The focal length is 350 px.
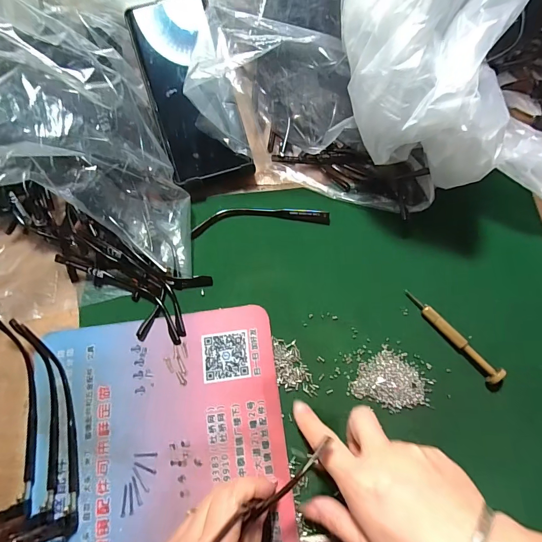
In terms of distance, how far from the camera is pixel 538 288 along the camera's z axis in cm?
29.9

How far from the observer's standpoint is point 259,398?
0.280 metres

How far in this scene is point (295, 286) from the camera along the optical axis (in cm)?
30.9

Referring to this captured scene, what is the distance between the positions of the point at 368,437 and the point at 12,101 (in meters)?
0.324

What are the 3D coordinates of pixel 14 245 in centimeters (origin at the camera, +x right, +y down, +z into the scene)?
(-24.1, -2.4, 33.0)

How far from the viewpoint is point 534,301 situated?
296 mm

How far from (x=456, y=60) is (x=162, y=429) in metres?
0.338

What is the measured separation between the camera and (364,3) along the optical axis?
24.0cm

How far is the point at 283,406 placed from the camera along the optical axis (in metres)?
0.278

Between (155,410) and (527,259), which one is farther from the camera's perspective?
(527,259)

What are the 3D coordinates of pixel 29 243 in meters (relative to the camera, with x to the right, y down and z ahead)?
(-0.228, -0.026, 0.331)

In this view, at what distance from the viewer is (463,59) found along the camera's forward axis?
0.230 m

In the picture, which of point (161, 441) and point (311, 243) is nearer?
point (161, 441)

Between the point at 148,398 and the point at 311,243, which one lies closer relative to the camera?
the point at 148,398

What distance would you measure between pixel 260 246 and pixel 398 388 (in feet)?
0.545

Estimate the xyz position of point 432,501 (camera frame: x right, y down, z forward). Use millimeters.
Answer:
(90, 128, 196)

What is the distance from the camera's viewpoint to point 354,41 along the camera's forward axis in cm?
25.4

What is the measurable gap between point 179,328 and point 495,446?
264mm

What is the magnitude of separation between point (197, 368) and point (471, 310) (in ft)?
0.776

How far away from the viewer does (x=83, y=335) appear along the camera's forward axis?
303 mm

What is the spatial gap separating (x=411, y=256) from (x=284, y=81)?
0.207 metres
